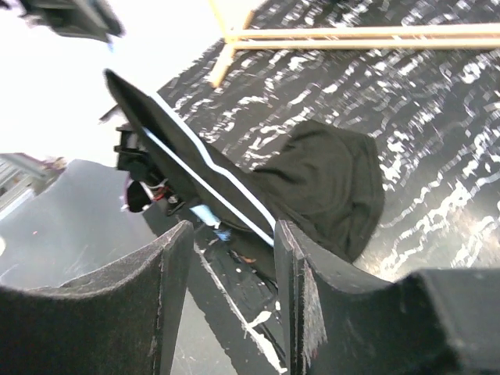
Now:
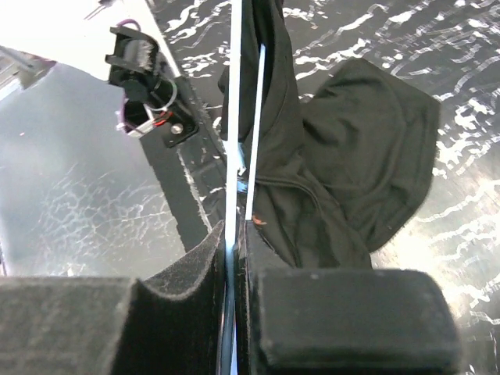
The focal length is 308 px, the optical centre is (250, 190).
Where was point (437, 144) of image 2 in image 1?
[380, 166]
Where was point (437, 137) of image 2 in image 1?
[378, 161]
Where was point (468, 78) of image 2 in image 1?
[389, 119]
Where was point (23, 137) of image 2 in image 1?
[35, 235]
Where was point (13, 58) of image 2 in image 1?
[30, 171]
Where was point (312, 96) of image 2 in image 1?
[278, 153]
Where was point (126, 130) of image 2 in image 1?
[130, 210]
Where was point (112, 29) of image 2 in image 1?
[117, 128]
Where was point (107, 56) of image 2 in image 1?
[115, 147]
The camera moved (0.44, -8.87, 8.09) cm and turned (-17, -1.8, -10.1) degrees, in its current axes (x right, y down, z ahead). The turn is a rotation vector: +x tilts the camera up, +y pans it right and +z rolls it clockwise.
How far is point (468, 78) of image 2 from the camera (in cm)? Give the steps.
Same point in image 1: (389, 119)
Lens distortion: small
Corrected for the turn = (389, 119) rotated by (17, 1.8, 10.1) degrees = (438, 42)
Shift in y = 42 - 78 = -36 px
Pixels from centre = 42 - 190 = -148 px
Depth = (focal length * move down - pixels from centre * move ahead) / shift = (308 * (-8.87) - (-148) * 8.09) / (-36) = (-2731.96 - (-1197.32)) / (-36) = -1534.64 / (-36) = 42.6 cm
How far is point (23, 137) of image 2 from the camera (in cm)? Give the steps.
Same point in image 1: (35, 235)
Lens distortion: small
Corrected for the turn = (35, 235) rotated by (17, 1.8, 10.1) degrees = (49, 106)
Shift in y = 106 - 137 = -31 px
Pixels from centre = 106 - 190 = -84 px
Depth = (focal length * move down - pixels from centre * move ahead) / shift = (308 * (-8.87) - (-84) * 8.09) / (-31) = (-2731.96 - (-679.56)) / (-31) = -2052.4 / (-31) = 66.2 cm
